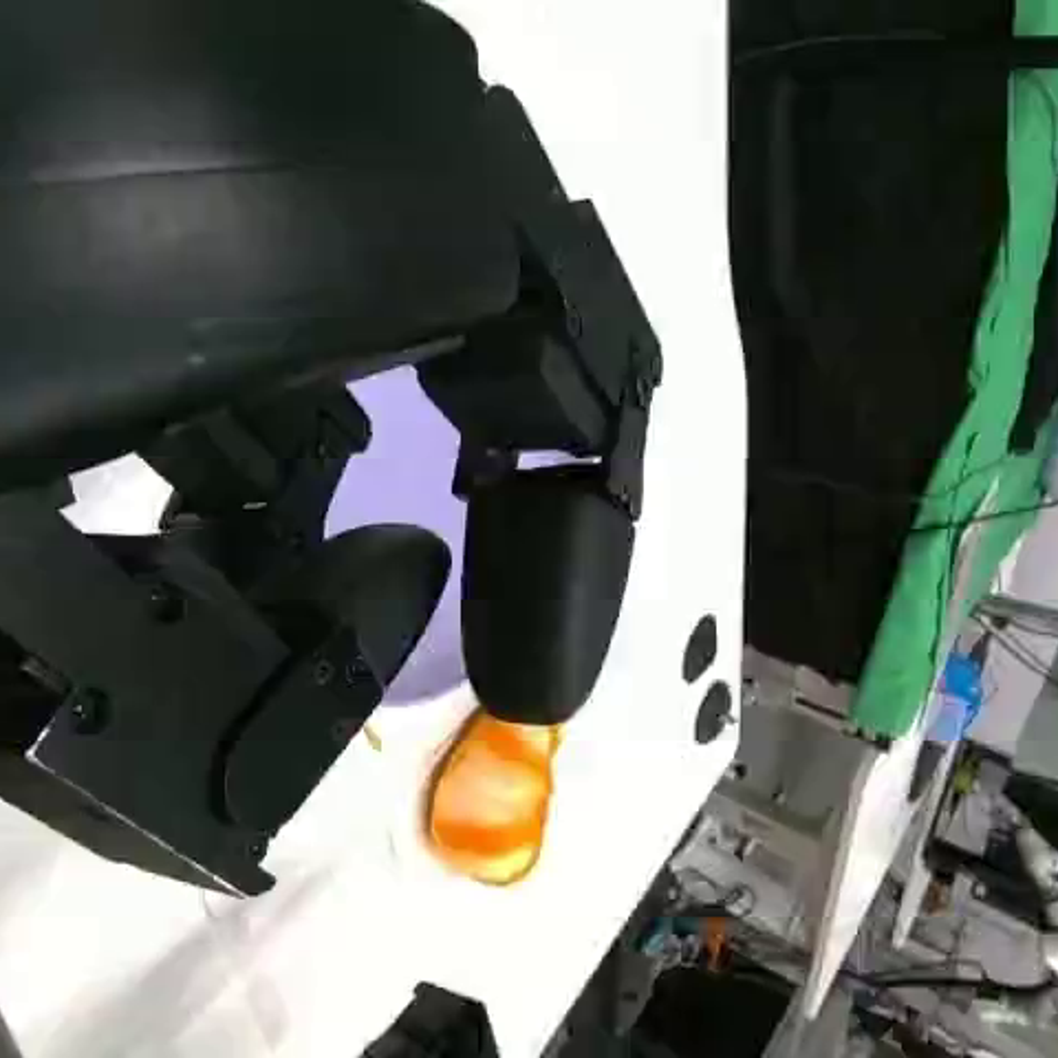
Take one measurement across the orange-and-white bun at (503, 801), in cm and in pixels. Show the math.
True size ≈ 6.3 cm
Edges: (429, 786), (548, 810)
Apparent size = √((548 − 429)² + (810 − 786)²) = 121 px
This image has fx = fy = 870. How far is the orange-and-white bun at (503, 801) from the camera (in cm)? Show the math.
Distance from the camera = focal length × true size / apparent size = 870 × 6.3 / 121 = 45.3 cm
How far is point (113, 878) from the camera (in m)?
0.294
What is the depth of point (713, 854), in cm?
220.3
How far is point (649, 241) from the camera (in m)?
0.477
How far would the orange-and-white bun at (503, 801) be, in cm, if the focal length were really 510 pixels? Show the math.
Distance from the camera = focal length × true size / apparent size = 510 × 6.3 / 121 = 26.6 cm
